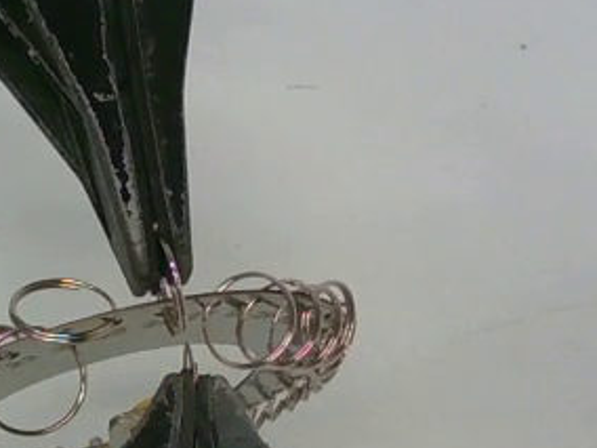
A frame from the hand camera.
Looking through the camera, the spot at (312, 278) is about 487 millimeters away.
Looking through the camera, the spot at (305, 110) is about 574 millimeters away.
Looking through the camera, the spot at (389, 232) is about 532 millimeters away.
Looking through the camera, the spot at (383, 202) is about 547 millimeters away.
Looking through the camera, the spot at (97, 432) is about 378 millimeters away.
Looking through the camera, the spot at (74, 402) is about 377 millimeters away.
